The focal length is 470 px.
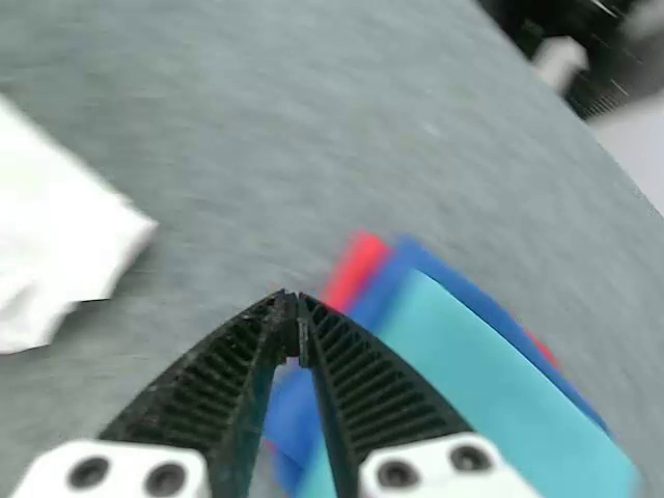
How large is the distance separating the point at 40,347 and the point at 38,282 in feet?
0.115

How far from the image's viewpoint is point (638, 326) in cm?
40.5

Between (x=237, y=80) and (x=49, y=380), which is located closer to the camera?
(x=49, y=380)

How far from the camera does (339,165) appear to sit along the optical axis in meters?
0.322

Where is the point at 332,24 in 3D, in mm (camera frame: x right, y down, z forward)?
(5, -151, 327)

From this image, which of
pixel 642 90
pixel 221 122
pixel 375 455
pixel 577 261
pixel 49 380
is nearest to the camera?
pixel 375 455

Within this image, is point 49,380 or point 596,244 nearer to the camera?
point 49,380

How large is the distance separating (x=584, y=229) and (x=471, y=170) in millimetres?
117

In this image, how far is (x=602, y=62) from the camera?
3.489 feet

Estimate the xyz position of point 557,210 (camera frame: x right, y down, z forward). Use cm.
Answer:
(18.7, -2.7, 38.2)

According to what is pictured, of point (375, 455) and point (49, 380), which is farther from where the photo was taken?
point (49, 380)

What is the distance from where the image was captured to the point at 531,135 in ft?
1.238

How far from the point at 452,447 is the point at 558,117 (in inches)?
14.92

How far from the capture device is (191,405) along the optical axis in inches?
3.55

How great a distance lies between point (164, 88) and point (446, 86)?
201 mm

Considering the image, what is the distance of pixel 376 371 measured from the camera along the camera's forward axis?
102 mm

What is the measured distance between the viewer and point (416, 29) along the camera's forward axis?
1.143 feet

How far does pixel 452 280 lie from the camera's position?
11.35 inches

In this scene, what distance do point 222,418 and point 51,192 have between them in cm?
23.0

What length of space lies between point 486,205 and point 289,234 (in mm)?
156

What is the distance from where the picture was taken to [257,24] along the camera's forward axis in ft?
1.014

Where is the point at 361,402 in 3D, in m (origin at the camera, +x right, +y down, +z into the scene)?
(0.007, 0.031, 0.092)

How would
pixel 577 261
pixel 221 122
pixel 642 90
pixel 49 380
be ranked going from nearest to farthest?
pixel 49 380
pixel 221 122
pixel 577 261
pixel 642 90
